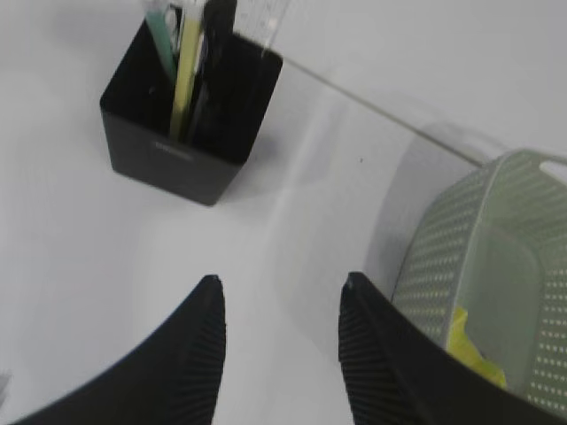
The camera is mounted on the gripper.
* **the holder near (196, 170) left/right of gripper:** Left
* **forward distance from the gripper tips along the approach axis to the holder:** 0.12 m
